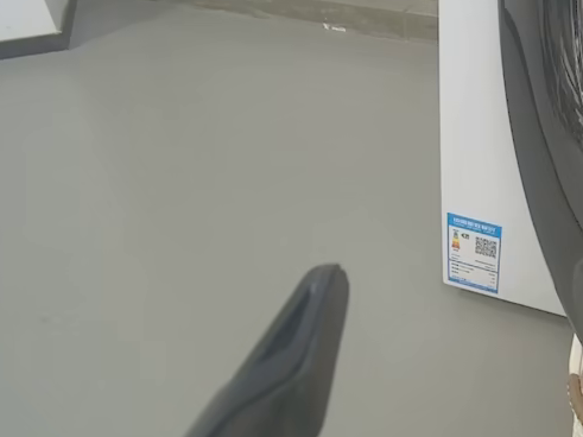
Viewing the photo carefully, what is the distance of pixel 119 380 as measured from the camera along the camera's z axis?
735 mm

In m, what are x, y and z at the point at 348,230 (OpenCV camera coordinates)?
(0.084, 0.019, 0.861)

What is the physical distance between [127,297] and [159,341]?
0.318 ft

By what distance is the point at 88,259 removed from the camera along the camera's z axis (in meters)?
0.912

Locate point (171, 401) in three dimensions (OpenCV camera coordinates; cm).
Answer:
(-12.3, 19.8, 69.6)

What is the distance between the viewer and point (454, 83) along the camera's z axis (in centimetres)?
53.8

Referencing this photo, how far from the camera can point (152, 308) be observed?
0.818 metres

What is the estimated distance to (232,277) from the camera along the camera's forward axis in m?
0.831

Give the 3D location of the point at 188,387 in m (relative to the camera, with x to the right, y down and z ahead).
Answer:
(-0.107, 0.186, 0.704)

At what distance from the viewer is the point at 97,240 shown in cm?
93.8

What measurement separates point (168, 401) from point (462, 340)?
13.08 inches

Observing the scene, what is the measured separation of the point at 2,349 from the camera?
0.807 m

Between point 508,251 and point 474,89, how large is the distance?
206 mm

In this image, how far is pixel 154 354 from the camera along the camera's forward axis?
756mm

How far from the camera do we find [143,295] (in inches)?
32.94

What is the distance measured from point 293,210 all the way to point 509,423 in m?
0.461
